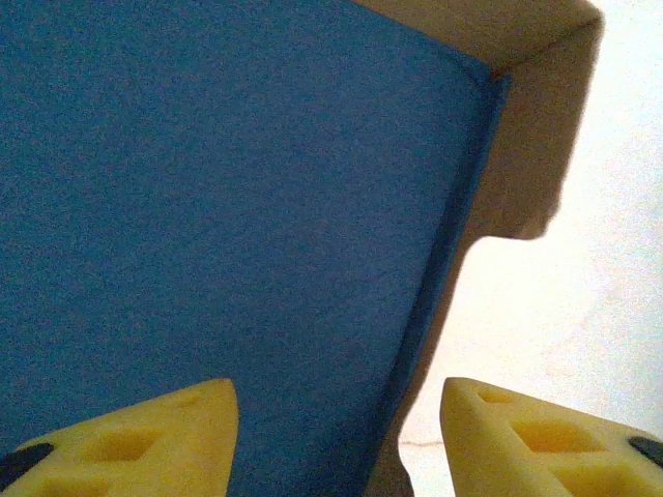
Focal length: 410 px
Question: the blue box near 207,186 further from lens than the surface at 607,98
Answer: No.

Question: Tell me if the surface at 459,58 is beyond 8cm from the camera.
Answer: Yes.

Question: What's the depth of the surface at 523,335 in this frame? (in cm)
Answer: 17.5cm.

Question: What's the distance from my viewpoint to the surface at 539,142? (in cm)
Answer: 12.3cm.

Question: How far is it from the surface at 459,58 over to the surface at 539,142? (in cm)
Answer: 4.6cm.

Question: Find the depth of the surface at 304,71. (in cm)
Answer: 13.6cm.

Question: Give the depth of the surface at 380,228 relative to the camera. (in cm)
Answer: 14.8cm.

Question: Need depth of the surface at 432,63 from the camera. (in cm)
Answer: 14.4cm.

